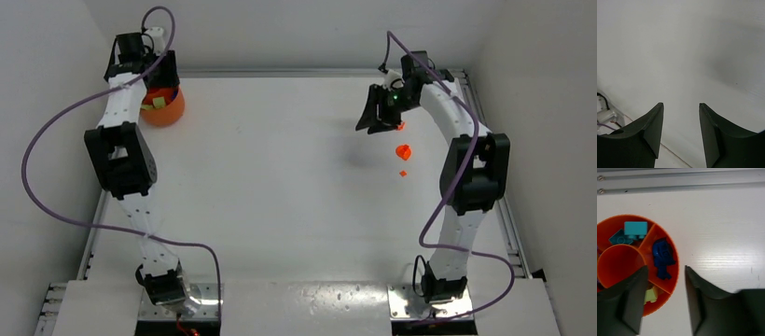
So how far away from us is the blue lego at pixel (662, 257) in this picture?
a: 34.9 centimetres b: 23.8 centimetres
b
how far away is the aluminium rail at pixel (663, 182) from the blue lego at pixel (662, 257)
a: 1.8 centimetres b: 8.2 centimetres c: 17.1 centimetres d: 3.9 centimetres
c
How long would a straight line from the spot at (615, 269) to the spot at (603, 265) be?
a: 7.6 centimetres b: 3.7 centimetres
b
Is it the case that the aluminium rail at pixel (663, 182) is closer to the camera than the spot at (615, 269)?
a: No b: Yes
a
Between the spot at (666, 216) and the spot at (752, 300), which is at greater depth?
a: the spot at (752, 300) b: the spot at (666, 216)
b
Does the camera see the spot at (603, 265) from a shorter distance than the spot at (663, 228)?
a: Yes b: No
a
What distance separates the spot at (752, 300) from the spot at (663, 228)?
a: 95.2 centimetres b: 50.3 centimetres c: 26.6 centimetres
c
